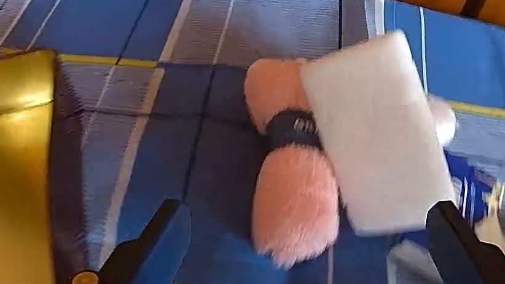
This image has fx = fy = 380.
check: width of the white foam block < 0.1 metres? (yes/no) Yes
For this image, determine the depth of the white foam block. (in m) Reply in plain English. I'd estimate 0.173 metres.
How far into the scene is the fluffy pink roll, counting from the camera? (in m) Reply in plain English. The depth is 0.175 metres.
